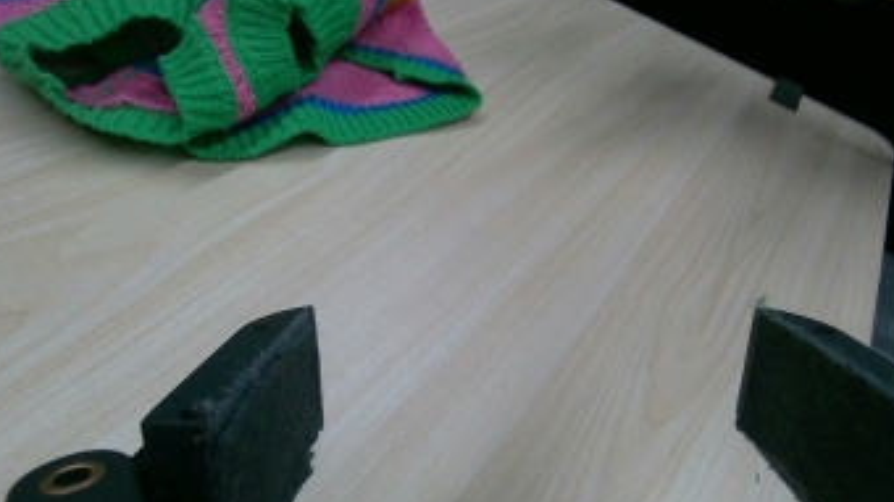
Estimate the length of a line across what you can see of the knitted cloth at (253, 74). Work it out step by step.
True size ~ 18.4 cm
Opposite edges: (14, 74), (464, 74)
Size in pixels = 464 - 14 = 450 px
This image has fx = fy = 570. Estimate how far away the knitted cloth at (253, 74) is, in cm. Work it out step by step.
Distance from the camera = focal length * true size / size in pixels = 570 * 18.4 / 450 = 23.3 cm
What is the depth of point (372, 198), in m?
0.231
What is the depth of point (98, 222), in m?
0.190
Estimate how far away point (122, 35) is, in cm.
21.9
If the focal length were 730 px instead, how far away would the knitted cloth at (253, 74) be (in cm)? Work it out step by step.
Distance from the camera = focal length * true size / size in pixels = 730 * 18.4 / 450 = 29.8 cm
